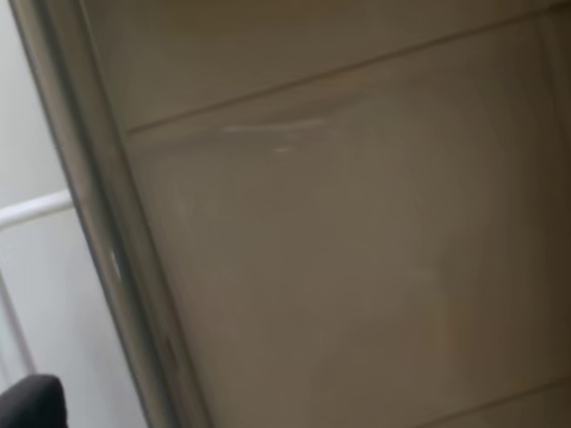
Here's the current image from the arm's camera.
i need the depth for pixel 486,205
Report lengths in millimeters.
Its depth is about 260 mm.
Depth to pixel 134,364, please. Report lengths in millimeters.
I'd estimate 257 mm.
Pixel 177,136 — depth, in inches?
Roughly 9.6 in.
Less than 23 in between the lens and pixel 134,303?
yes
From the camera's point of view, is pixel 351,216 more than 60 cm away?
no
